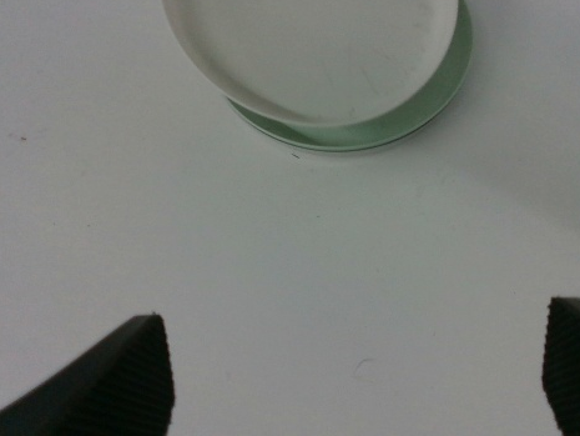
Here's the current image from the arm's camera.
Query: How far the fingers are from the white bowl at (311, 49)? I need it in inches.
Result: 13.0
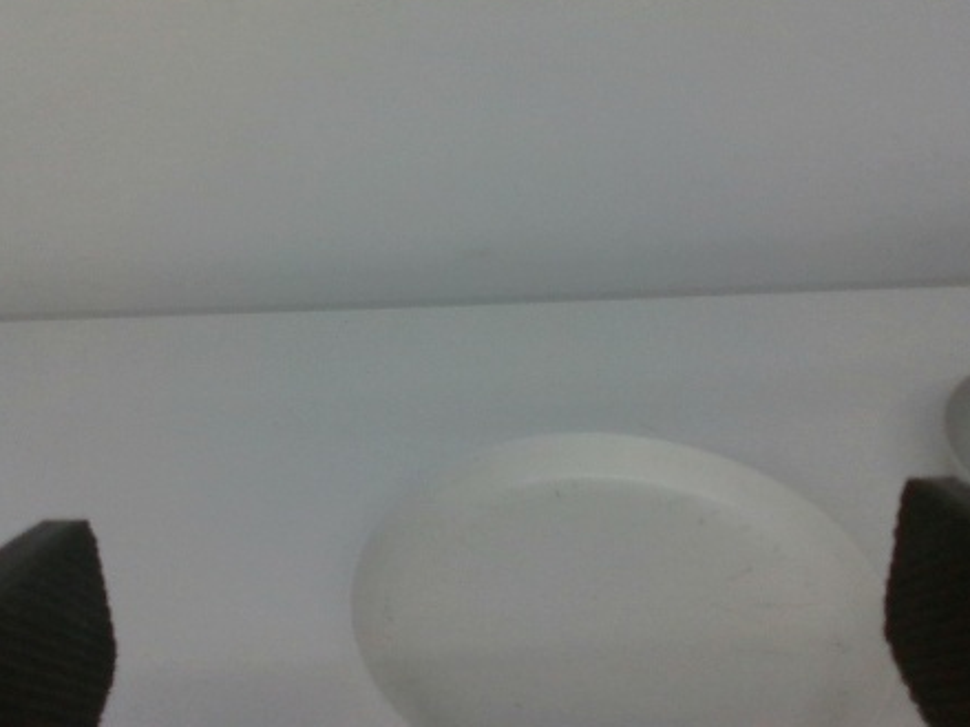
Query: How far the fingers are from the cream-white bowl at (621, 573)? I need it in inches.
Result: 10.7
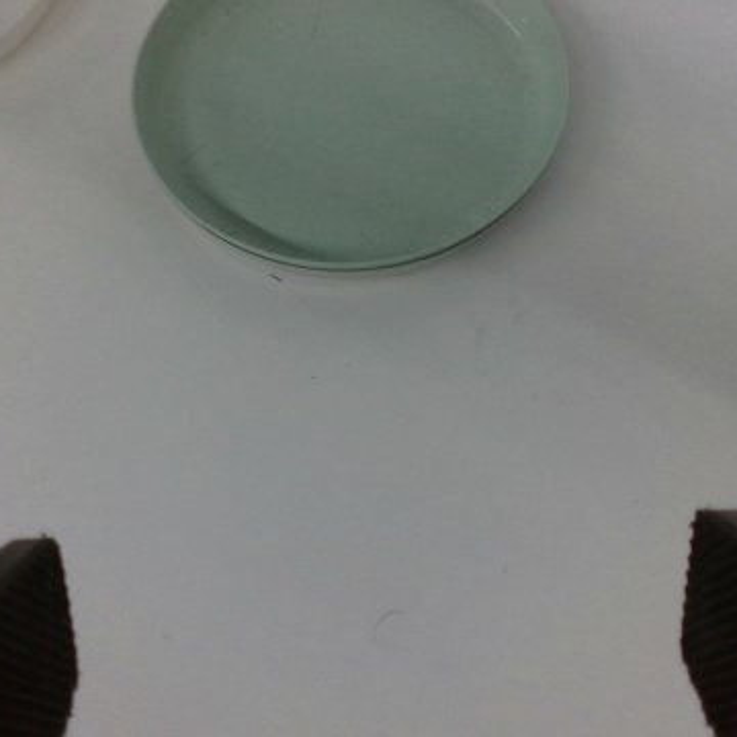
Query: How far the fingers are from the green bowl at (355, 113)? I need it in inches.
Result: 13.0
